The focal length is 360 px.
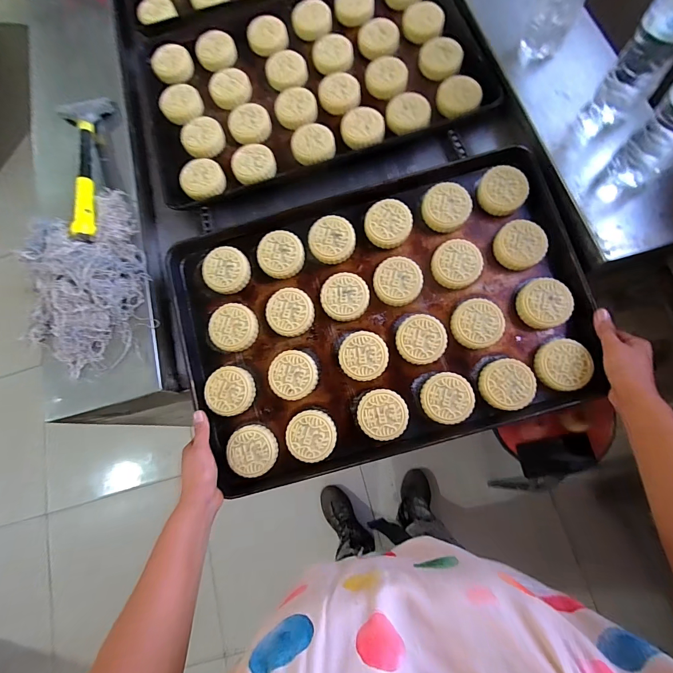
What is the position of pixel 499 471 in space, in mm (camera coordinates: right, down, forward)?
(577, 477, 1260)

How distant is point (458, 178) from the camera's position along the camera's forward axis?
569 millimetres

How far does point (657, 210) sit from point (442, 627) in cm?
59.1

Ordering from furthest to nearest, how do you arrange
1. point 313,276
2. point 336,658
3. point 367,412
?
point 313,276 > point 367,412 > point 336,658

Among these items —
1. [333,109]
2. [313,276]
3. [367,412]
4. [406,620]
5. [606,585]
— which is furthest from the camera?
[606,585]

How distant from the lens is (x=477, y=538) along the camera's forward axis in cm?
121.2

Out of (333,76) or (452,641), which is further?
(333,76)

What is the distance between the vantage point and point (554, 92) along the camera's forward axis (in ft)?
1.876

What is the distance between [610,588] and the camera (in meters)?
1.115

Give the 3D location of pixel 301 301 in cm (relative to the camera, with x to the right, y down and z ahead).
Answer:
(-5.3, -5.3, 54.0)

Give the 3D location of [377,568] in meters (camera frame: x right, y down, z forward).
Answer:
(0.039, 0.219, 0.336)

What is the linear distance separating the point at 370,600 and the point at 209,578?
136.6 centimetres

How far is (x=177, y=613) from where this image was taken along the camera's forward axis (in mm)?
367

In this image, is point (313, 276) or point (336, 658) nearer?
point (336, 658)

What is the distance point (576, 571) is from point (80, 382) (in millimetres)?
1509

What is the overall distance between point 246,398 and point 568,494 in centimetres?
122.6

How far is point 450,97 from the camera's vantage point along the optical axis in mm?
607

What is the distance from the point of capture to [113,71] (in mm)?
688

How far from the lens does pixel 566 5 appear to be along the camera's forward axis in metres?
0.545

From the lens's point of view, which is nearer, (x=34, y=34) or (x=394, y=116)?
(x=394, y=116)

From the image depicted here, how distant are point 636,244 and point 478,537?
108.8 centimetres

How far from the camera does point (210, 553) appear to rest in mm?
1387

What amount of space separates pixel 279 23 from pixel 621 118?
24.40 inches
